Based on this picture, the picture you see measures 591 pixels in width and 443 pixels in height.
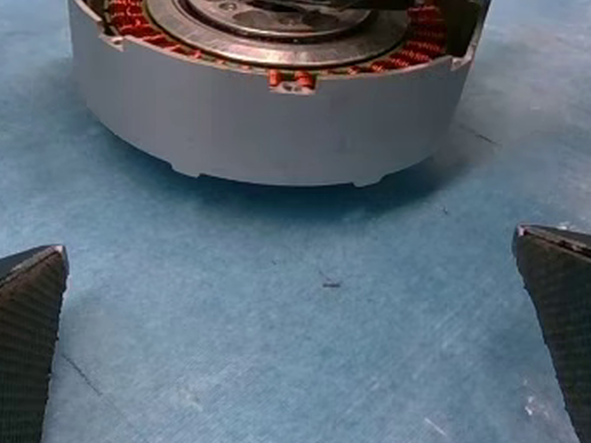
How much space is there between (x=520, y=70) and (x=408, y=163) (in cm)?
8.6

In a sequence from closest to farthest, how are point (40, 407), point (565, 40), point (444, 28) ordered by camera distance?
point (40, 407)
point (444, 28)
point (565, 40)

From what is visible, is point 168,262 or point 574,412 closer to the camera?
point 574,412

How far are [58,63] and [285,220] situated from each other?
76 millimetres

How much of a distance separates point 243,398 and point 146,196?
1.91 inches

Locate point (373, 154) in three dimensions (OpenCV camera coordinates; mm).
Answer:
(14, -12, 128)

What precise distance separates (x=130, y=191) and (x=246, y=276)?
0.031 m

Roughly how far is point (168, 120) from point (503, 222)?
0.239 feet

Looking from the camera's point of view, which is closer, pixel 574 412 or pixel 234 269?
pixel 574 412

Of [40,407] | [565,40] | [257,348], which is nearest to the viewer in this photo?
[40,407]

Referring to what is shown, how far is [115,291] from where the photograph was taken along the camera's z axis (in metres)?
0.117

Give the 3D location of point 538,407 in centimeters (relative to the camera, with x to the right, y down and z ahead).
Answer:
(3.8, 2.9, 11.5)

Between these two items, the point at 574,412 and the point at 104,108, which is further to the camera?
the point at 104,108

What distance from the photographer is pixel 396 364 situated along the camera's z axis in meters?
0.116

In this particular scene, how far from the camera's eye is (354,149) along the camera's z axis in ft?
0.410

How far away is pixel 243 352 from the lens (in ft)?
0.371

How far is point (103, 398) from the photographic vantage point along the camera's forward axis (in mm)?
102

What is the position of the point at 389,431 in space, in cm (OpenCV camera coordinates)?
(1.4, 3.1, 10.7)

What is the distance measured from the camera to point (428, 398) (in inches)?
4.44

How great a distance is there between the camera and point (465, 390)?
11.5 cm

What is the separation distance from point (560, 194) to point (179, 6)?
93mm

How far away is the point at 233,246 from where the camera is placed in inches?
5.12

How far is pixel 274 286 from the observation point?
12.4 centimetres
